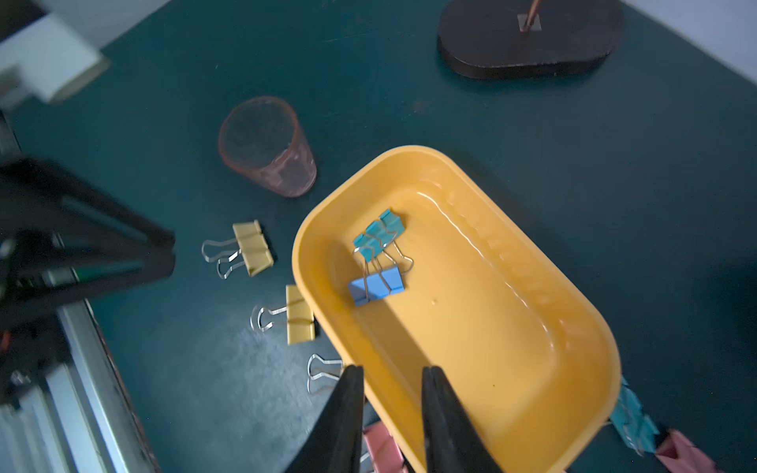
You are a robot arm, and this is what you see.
Operator: Where's the pink clip seen at (679,455) relative to the claw, left or right?
Robot: right
Operator: Where's the blue clip seen at (634,426) relative to the claw, left or right?
Robot: right
Operator: In the hand cam, gripper up or down to aim squarely at the blue clip seen at (634,426)?
Robot: down
